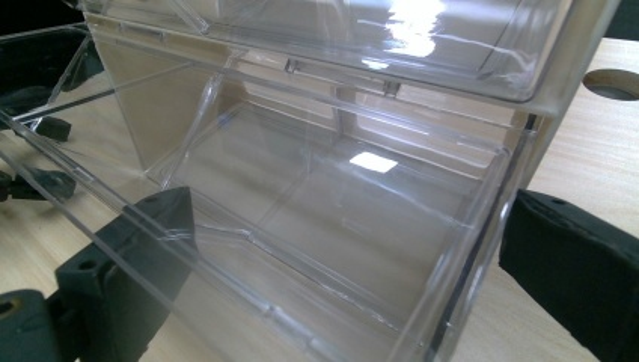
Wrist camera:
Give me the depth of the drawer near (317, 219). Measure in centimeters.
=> 23.0 centimeters
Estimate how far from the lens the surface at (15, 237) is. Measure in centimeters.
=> 26.5 centimeters
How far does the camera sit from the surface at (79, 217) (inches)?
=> 10.6 inches
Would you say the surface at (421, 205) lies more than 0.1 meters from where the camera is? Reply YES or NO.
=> YES
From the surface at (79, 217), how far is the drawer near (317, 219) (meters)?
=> 0.202 meters
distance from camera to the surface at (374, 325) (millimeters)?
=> 180 millimeters
